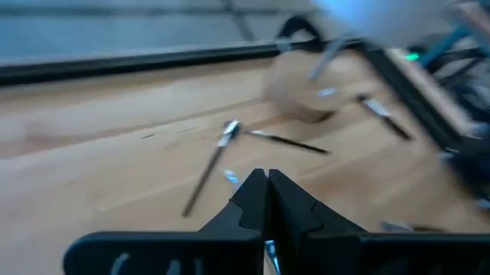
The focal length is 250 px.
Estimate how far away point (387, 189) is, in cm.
40.7
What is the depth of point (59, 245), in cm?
23.2
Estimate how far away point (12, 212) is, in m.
0.23
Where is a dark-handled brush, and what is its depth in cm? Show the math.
Position in the image: (370, 102)
Opposite edges: (359, 94), (411, 138)
Apparent size = sqrt((411 - 359)^2 + (138 - 94)^2) = 68 px
True size ≈ 13.6 cm
Depth = focal length * true size / apparent size = 250 * 13.6 / 68 = 50.0 cm
